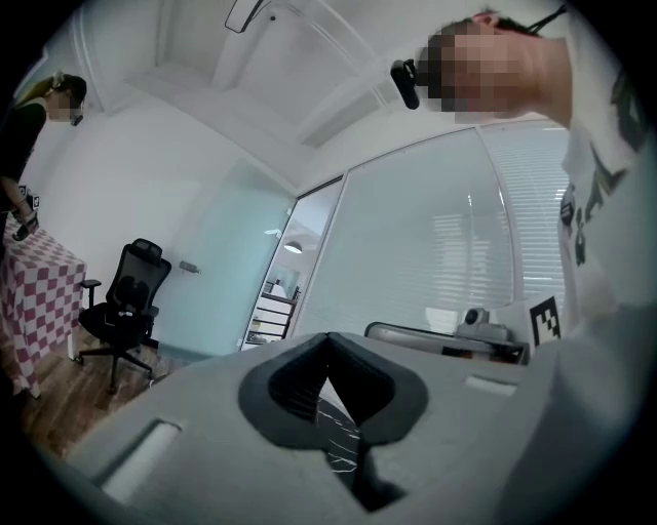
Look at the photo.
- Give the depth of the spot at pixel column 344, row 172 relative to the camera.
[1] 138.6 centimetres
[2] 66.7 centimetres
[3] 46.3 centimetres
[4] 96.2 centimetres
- [1]
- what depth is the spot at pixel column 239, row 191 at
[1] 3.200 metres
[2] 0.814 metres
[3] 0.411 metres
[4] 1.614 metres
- [4]
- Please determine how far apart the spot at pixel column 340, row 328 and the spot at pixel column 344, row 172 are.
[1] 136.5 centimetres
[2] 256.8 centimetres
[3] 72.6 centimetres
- [1]
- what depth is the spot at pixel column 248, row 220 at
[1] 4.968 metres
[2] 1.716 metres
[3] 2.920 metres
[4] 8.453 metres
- [2]
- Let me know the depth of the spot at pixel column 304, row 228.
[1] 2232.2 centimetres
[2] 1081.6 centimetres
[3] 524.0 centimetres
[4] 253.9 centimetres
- [4]
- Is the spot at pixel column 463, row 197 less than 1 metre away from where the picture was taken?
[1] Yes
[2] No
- [1]
